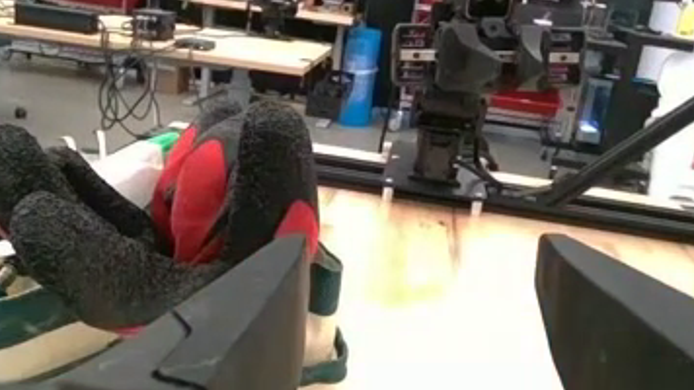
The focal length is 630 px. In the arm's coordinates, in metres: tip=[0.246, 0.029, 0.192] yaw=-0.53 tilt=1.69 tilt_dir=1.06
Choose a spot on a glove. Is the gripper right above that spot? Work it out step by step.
Glove: pixel (160, 201)
Where the gripper would land: below the image
Gap right in the image ≈ -0.095 m
Gap up in the image ≈ 0.161 m
Image right, in the arm's axes = (cos(yaw), sin(yaw)) = (cos(-0.53), sin(-0.53)) = (0.863, -0.506)
Image up, in the arm's axes = (-sin(yaw), cos(yaw)) = (0.506, 0.863)
Move = gap right × image right + gap up × image up = -0.095 × (0.863, -0.506) + 0.161 × (0.506, 0.863) = (-0.001, 0.187) m
Goal = tip + move = (0.246, 0.029) + (-0.001, 0.187) = (0.245, 0.216) m
Distance to move = √((-0.001)² + 0.187²) = 0.187 m
Lined up (within 0.02 m)? 0.187 ≥ 0.02, so no
